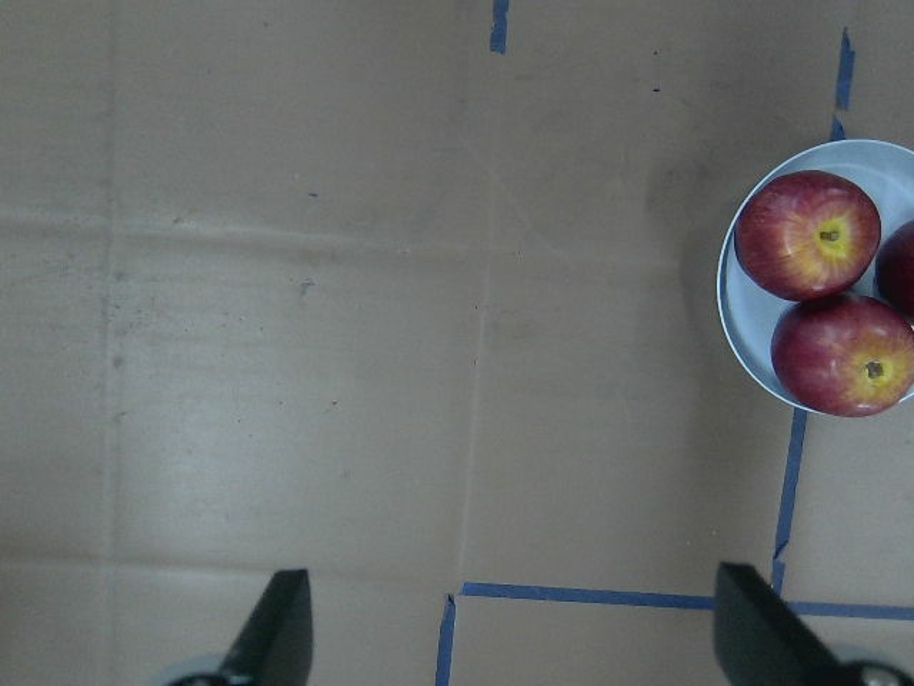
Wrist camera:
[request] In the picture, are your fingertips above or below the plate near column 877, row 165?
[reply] below
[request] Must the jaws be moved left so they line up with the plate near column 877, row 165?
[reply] no
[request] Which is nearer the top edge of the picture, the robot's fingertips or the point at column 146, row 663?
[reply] the robot's fingertips
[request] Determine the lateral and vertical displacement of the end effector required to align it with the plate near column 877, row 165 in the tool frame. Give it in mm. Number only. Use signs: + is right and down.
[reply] 269, -145
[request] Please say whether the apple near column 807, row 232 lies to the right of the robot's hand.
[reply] yes
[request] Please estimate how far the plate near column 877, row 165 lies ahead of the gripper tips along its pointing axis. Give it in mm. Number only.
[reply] 305
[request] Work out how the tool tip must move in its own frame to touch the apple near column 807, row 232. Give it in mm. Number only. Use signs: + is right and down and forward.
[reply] 190, -97, 240
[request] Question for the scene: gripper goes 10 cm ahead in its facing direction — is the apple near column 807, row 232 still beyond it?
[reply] yes
